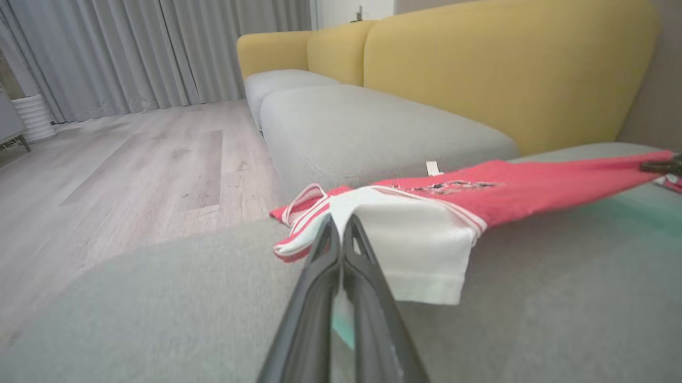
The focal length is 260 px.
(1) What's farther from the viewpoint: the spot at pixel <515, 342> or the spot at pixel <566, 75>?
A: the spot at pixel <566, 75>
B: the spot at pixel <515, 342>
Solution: A
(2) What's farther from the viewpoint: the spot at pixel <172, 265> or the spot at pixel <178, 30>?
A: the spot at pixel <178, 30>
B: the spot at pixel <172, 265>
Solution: A
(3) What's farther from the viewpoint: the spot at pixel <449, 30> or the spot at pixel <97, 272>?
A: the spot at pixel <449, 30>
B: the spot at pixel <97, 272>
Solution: A
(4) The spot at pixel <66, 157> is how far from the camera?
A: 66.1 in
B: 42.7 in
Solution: A
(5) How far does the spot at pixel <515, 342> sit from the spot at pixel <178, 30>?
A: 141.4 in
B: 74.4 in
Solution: A
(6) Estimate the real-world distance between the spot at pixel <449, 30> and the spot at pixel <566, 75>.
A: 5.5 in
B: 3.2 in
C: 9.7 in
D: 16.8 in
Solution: D
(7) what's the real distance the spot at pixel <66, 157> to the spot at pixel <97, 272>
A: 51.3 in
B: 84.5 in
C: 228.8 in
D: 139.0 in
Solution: B
